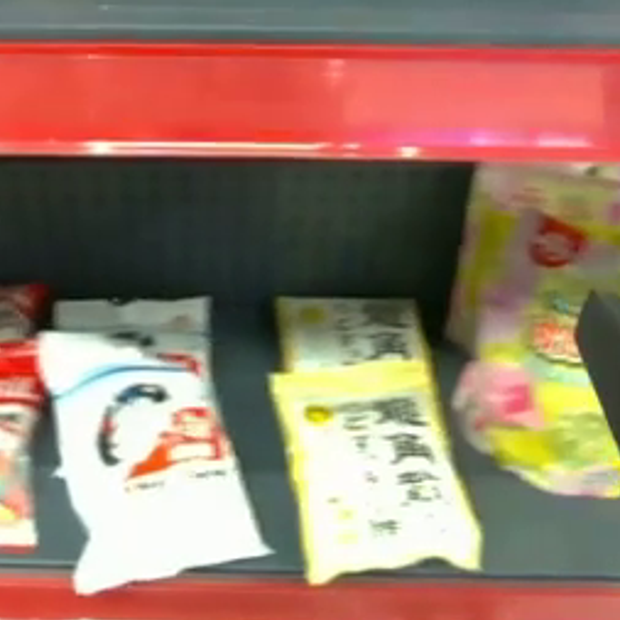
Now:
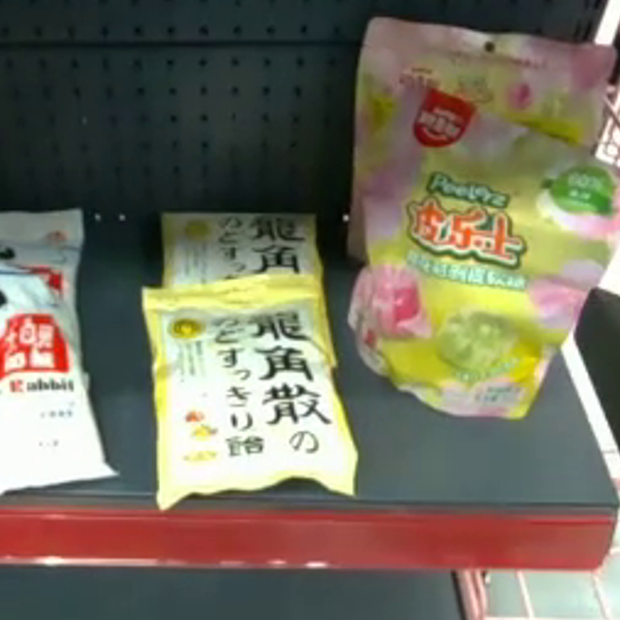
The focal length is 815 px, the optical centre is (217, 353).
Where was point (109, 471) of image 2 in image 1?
[266, 550]
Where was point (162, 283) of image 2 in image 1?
[285, 366]
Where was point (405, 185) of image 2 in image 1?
[521, 298]
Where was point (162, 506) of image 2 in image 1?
[314, 581]
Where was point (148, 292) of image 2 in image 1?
[276, 378]
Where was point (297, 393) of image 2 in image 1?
[423, 477]
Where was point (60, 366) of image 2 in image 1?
[217, 454]
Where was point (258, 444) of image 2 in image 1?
[394, 526]
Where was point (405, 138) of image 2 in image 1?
[522, 256]
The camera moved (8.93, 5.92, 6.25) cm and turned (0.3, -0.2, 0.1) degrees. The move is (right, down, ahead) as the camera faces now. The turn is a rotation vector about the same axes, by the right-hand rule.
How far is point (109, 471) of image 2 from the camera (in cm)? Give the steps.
Match in image 1: (266, 550)
Lens distortion: small
With the camera's turn undone = (266, 550) rotated by (-0.3, 0.2, -0.1) degrees = (269, 554)
Shift in x = 269 − 109 = 160 px
Pixels from centre = 269 − 217 = 52 px
Depth = (focal length × move right − pixels from centre × move ahead) / shift = (815 × 8.93 − 52 × 6.25) / 160 = (7277.95 − 325) / 160 = 6952.95 / 160 = 43.5 cm
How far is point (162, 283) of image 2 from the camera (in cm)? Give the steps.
Match in image 1: (285, 366)
Lens distortion: small
With the camera's turn undone = (285, 366) rotated by (-0.3, 0.2, -0.1) degrees = (288, 370)
Shift in x = 288 − 162 = 126 px
Pixels from centre = 288 − 217 = 71 px
Depth = (focal length × move right − pixels from centre × move ahead) / shift = (815 × 8.93 − 71 × 6.25) / 126 = (7277.95 − 443.75) / 126 = 6834.2 / 126 = 54.2 cm
